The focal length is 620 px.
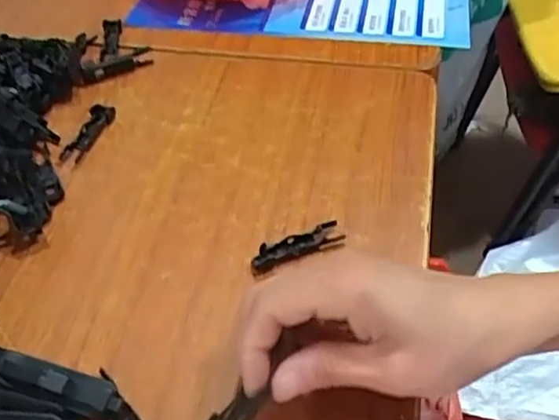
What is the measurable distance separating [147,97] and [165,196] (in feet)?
0.35

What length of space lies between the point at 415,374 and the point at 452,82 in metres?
0.82

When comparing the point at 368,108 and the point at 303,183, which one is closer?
the point at 303,183

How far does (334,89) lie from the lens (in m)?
0.45

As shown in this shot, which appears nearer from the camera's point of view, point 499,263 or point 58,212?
point 58,212

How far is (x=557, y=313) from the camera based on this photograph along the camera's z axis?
269mm

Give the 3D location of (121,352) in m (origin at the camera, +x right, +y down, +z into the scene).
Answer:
(-0.081, 0.073, 0.317)

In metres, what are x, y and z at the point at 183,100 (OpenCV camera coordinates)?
(-0.070, -0.080, 0.458)

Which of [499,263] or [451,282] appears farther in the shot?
[499,263]

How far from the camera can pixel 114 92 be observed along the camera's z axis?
0.47 meters

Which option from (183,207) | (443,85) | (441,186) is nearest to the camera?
(183,207)

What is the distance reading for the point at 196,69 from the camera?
48.2cm

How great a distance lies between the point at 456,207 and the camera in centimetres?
110.2

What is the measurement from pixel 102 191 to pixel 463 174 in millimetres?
871

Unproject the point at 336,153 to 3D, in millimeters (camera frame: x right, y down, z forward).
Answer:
(37, -37, 405)

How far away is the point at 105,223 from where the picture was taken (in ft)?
1.24

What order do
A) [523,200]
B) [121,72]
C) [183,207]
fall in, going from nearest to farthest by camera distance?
1. [183,207]
2. [121,72]
3. [523,200]

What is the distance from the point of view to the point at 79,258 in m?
0.36

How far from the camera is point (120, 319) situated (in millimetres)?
331

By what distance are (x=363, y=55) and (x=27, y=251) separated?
280mm

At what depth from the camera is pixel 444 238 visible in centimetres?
109.5

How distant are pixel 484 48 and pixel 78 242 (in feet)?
2.70

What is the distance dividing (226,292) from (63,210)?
12.4 centimetres
